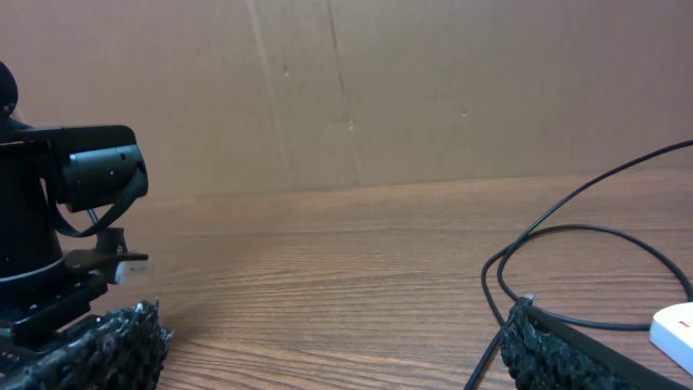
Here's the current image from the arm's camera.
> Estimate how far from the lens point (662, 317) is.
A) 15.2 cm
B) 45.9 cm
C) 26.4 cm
C
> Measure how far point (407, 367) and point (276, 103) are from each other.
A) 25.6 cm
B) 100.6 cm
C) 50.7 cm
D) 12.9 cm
C
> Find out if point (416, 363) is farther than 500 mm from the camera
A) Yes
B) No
B
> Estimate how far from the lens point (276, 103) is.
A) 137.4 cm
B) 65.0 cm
B
